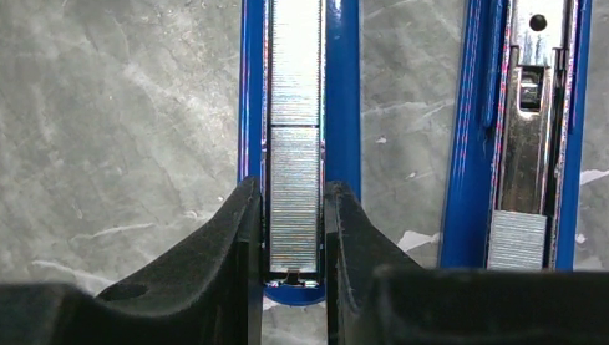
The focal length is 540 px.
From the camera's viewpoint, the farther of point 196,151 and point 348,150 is point 196,151.
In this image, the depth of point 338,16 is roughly 5.7 in.
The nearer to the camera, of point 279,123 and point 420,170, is point 279,123.
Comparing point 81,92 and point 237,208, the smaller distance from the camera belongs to point 237,208.
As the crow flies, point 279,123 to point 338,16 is 1.4 in.
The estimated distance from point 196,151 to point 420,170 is 2.8 in.
